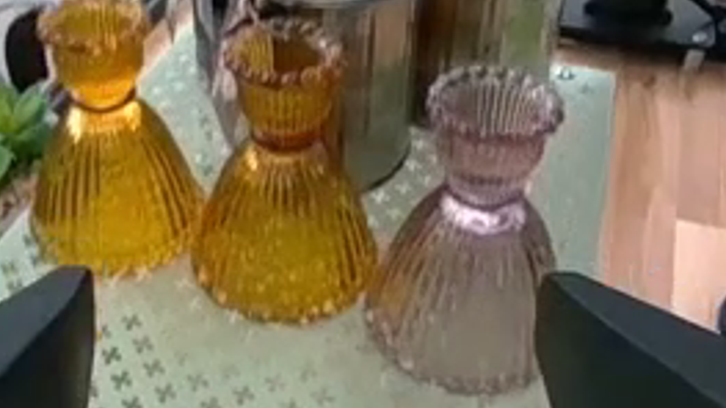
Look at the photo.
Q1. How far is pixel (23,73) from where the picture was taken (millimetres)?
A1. 675

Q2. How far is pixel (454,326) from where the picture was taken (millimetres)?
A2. 291

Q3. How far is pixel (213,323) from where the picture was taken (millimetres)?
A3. 313

